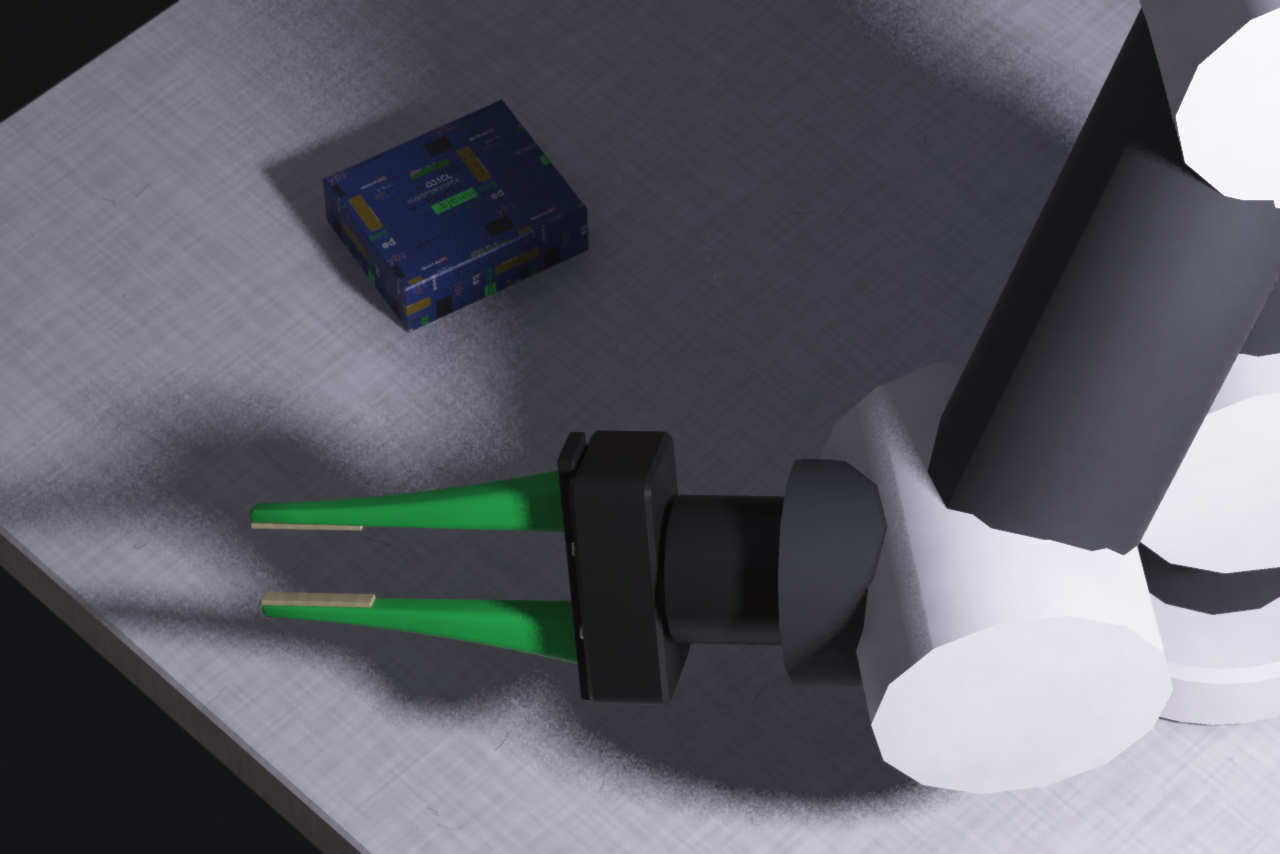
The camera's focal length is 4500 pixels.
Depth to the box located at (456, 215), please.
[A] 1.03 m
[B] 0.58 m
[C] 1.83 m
C
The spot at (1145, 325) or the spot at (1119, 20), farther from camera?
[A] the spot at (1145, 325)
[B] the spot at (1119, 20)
B
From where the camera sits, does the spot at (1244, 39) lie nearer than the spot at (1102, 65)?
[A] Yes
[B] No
A
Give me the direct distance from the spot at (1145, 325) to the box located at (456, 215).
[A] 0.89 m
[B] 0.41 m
B
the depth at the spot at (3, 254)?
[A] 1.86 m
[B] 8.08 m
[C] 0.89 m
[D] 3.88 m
A
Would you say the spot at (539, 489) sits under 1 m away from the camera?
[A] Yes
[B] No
B
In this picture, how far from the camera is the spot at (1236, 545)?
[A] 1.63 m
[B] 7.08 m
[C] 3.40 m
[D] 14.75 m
A
